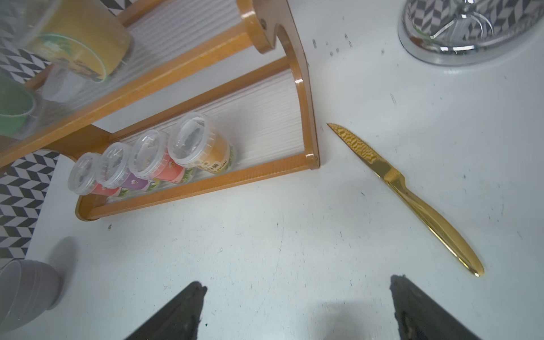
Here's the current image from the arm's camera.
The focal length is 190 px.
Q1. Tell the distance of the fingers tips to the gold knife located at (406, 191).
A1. 18.0 centimeters

